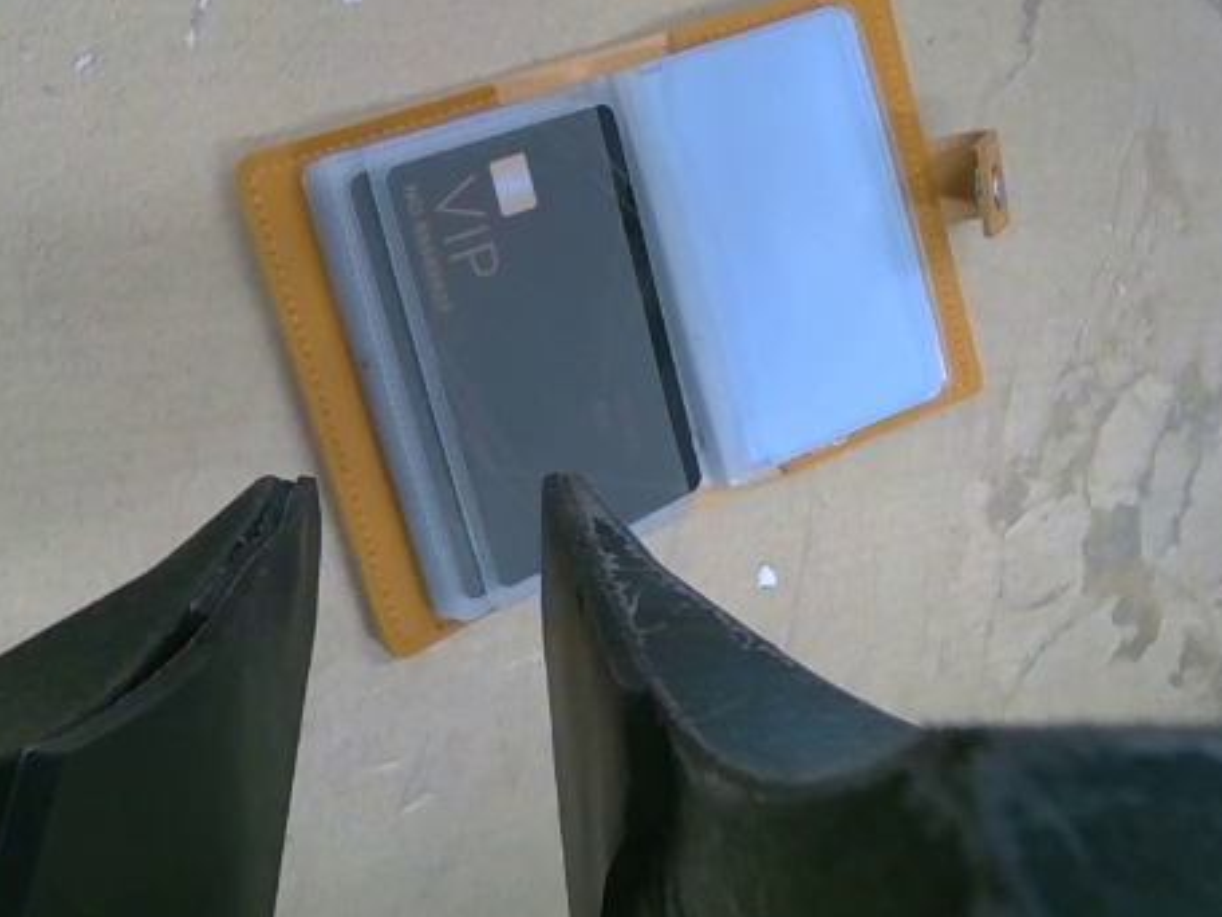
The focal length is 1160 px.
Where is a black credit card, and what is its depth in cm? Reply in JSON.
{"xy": [529, 285], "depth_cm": 22.7}
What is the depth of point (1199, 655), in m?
0.343
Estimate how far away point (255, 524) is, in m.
0.119
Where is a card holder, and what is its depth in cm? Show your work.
Position in the image: (716, 312)
Opposite edges: (582, 55), (717, 488)
Apparent size = sqrt((717 - 582)^2 + (488 - 55)^2) = 454 px
True size ≈ 9.8 cm
Distance from the camera = focal length * true size / apparent size = 1160 * 9.8 / 454 = 25.0 cm
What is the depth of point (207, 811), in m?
0.087
